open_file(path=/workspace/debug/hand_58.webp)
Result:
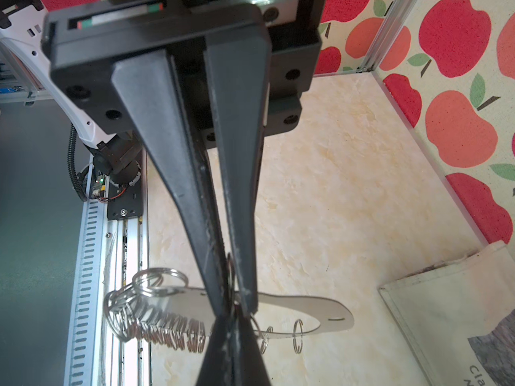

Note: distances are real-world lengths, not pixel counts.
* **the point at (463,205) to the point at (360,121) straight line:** 30 cm
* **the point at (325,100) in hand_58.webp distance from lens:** 75 cm
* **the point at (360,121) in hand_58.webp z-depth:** 73 cm
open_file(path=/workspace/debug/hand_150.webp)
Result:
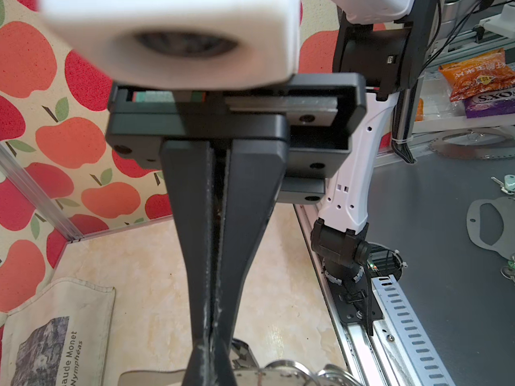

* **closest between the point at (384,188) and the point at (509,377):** the point at (509,377)
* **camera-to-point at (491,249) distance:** 57 cm
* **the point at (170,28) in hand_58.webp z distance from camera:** 7 cm
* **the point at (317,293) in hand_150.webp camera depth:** 56 cm
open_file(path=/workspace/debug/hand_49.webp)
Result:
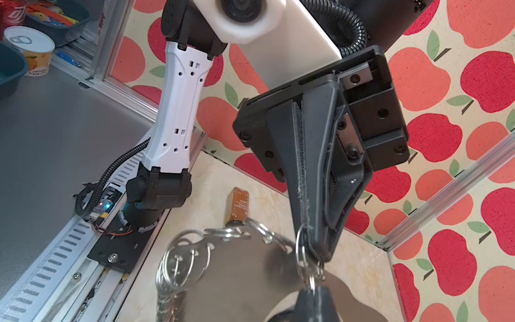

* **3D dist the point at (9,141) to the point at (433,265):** 105 cm
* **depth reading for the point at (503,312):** 60 cm
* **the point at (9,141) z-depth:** 59 cm
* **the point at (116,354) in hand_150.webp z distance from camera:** 52 cm
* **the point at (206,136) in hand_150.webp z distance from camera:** 10 cm
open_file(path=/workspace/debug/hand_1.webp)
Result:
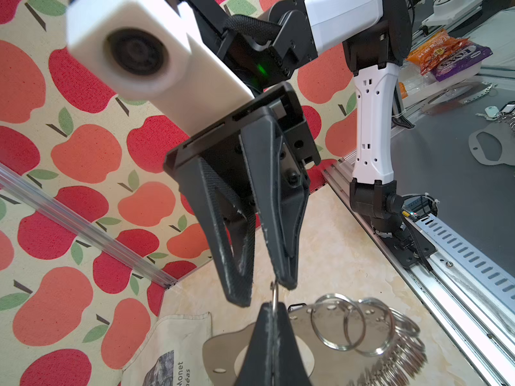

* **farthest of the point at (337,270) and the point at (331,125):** the point at (331,125)
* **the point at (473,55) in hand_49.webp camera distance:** 61 cm
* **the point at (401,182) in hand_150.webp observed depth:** 72 cm
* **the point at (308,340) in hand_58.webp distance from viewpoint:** 48 cm
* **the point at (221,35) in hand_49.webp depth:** 14 cm
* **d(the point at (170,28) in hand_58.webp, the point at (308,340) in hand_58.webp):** 51 cm
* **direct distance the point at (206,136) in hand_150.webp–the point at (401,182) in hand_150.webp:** 72 cm
